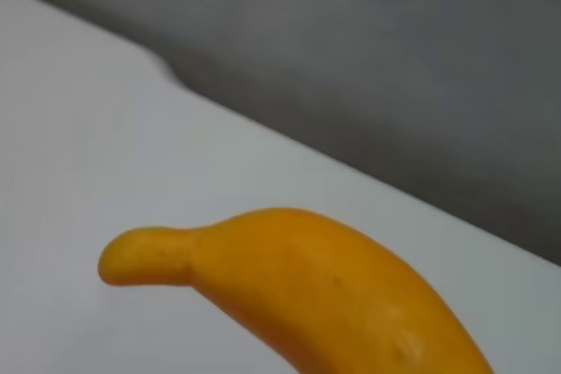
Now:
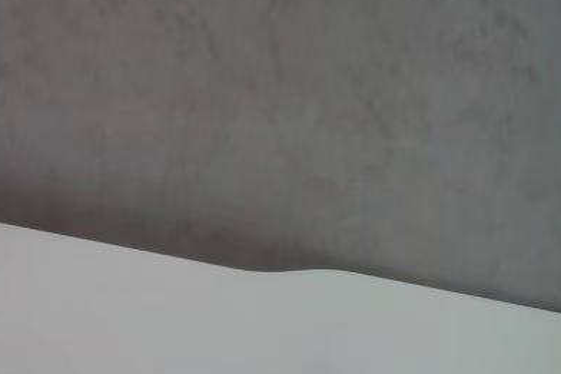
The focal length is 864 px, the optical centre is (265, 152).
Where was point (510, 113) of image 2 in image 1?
out of view
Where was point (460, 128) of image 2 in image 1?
out of view
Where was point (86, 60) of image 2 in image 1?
[534, 56]
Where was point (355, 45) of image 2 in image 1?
out of view
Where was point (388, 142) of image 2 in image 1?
out of view
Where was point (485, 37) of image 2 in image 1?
out of view
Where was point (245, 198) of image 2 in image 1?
out of view
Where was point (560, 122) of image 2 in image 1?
out of view
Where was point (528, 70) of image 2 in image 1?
out of view
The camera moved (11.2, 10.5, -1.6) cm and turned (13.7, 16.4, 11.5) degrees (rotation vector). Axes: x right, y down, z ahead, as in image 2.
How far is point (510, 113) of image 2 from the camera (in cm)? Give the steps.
Same point in image 1: out of view, so can't triangulate
Depth ≈ 46.0 cm
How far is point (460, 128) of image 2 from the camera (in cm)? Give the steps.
Same point in image 1: out of view, so can't triangulate
Depth ≈ 47.0 cm
